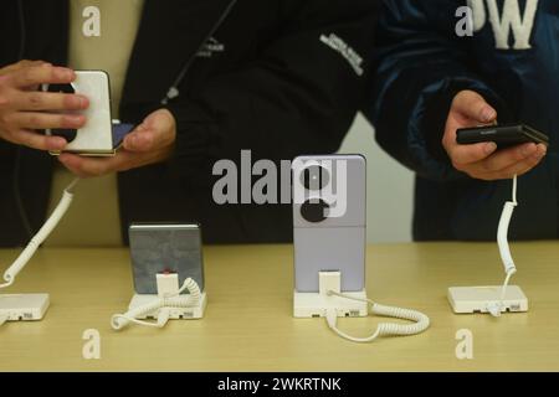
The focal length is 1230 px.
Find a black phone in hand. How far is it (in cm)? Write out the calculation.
Position in the image: (501, 135)
Opposite edges: (456, 134), (548, 137)
Span in pixels = √((548 - 456)² + (137 - 134)²) = 92 px
True span ≈ 10.7 cm
Depth = focal length · true span / span in pixels = 1230 · 10.7 / 92 = 143.1 cm
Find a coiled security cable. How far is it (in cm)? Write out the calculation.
Position in the image: (506, 248)
Opposite edges: (497, 316), (514, 175)
Span in pixels = √((514 - 497)² + (316 - 175)²) = 142 px
True span ≈ 17.1 cm
Depth = focal length · true span / span in pixels = 1230 · 17.1 / 142 = 148.1 cm
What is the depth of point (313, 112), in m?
1.709
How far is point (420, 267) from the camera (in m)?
1.622
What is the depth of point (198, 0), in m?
1.679
